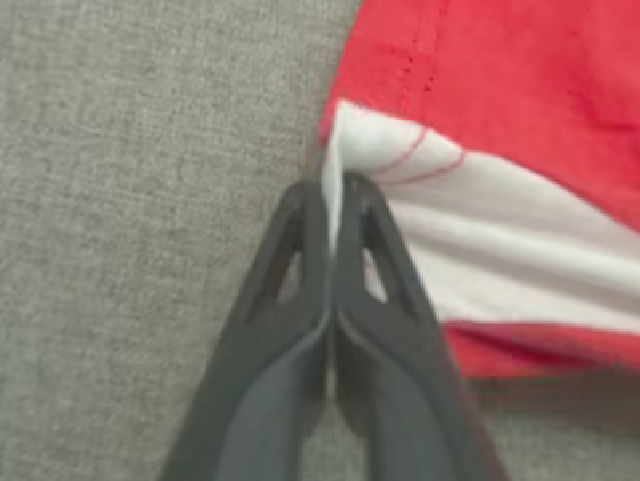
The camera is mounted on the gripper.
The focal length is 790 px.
Prompt: depth of the spot at (442,63)
A: 15.5 centimeters
B: 30.0 centimeters
Response: A

Prompt: Farther one, the spot at (623,15) or the spot at (600,216)?
A: the spot at (623,15)
B: the spot at (600,216)
Response: A

Prompt: please estimate depth for the spot at (484,58)
A: 9.5 centimeters
B: 16.1 centimeters
C: 27.6 centimeters
Response: B

Prompt: Give me the range from the camera to the spot at (387,15).
A: 9.7 centimeters
B: 23.7 centimeters
C: 15.2 centimeters
Response: C

Prompt: How far does the camera sit from the spot at (637,360)?
A: 13.3 centimeters
B: 49.2 centimeters
C: 25.6 centimeters
D: 94.5 centimeters
Response: A

Prompt: how far away is the spot at (525,232) from the camera in this shot
A: 3.5 centimeters
B: 6.9 centimeters
C: 13.9 centimeters
Response: C

